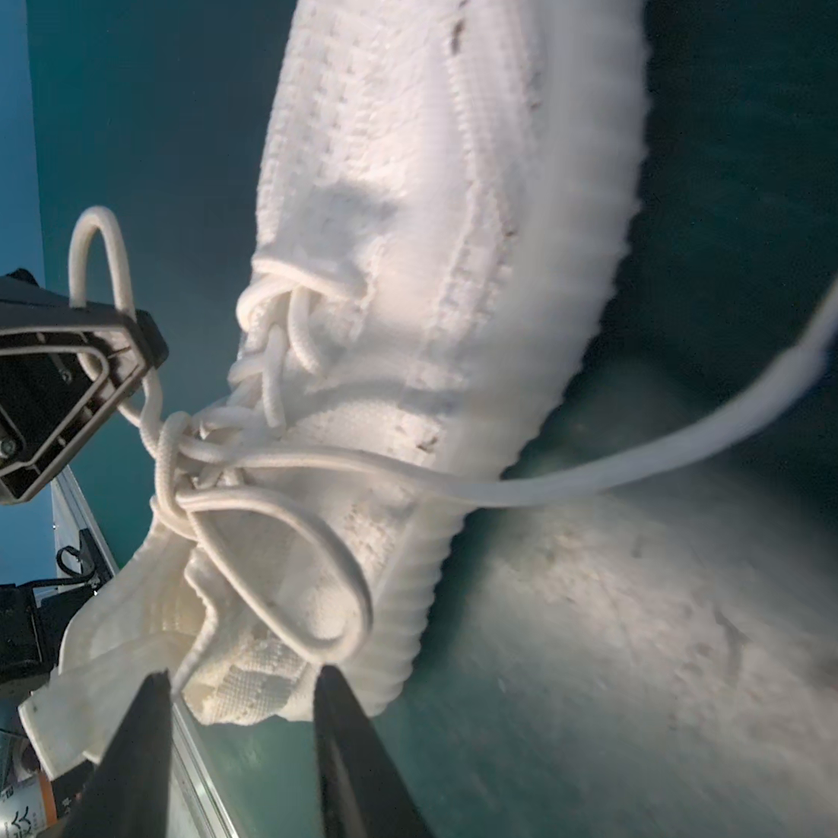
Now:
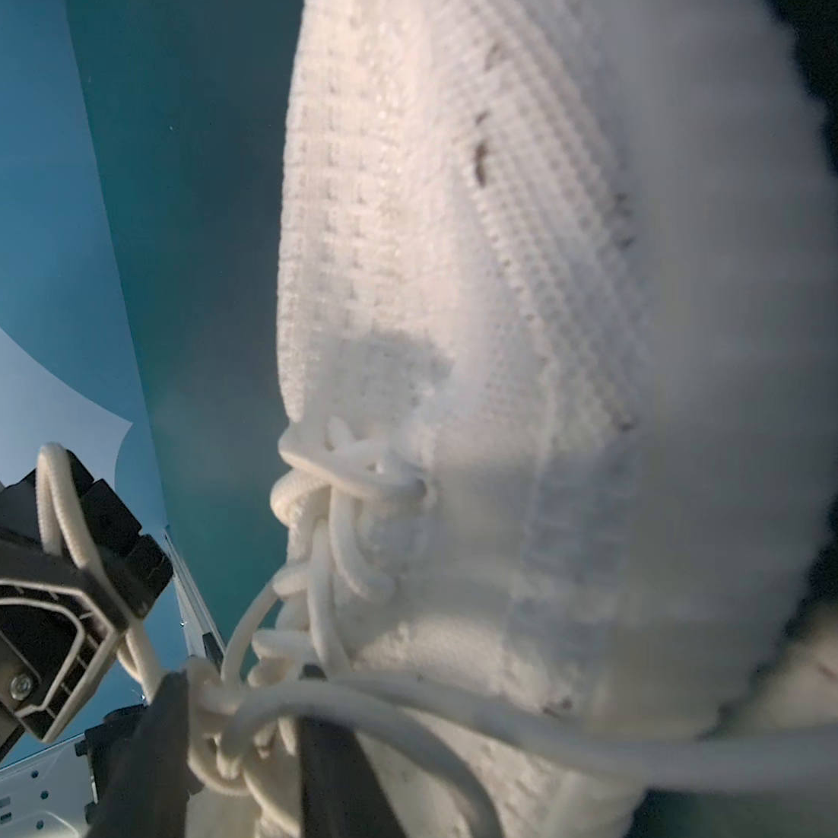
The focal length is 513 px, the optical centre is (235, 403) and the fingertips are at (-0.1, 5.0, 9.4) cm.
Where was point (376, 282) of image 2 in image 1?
[349, 141]
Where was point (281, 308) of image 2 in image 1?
[269, 148]
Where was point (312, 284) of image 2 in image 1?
[298, 132]
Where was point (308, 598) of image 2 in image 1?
[263, 376]
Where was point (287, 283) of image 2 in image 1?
[278, 128]
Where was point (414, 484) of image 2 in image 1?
[359, 284]
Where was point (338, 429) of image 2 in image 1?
[300, 253]
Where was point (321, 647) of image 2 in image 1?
[270, 411]
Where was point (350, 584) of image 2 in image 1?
[301, 359]
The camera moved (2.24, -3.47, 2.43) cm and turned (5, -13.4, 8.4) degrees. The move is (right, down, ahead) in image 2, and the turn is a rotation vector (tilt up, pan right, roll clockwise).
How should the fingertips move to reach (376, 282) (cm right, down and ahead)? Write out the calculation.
In image 1: (349, 141)
Lens distortion: small, but non-square pixels can throw off triangulation
Depth by eye ~ 10.1 cm
Right of the camera ~ 2.8 cm
Down from the camera ~ -2.2 cm
From the fingertips = (right, down, depth) - fingertips = (2.8, -2.2, 10.1) - (-0.1, 5.0, 9.4) = (2.9, -7.2, 0.7) cm
Between the fingers? no
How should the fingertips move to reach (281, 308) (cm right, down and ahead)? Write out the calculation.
In image 1: (269, 148)
Lens distortion: small, but non-square pixels can throw off triangulation
Depth by eye ~ 11.3 cm
Right of the camera = (x - centre x) * depth / focal length = (281 - 235) * 11.3 / 513 = 1.0 cm
Down from the camera = (y - centre y) * depth / focal length = (308 - 403) * 11.3 / 513 = -2.1 cm
From the fingertips = (right, down, depth) - fingertips = (1.0, -2.1, 11.3) - (-0.1, 5.0, 9.4) = (1.1, -7.1, 1.9) cm
Between the fingers? no
